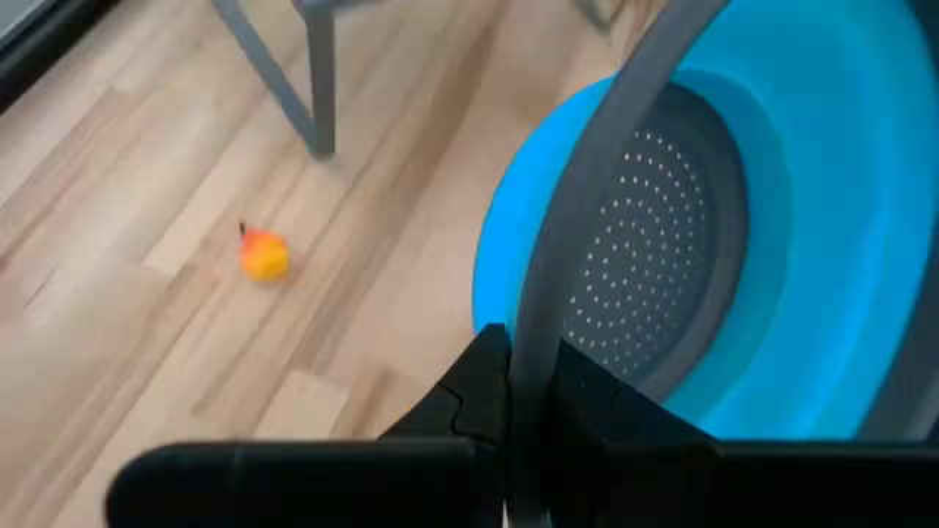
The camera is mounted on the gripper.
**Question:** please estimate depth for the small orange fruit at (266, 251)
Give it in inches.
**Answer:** Roughly 11.8 inches

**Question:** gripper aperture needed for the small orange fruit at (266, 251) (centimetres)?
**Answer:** Roughly 2.7 centimetres

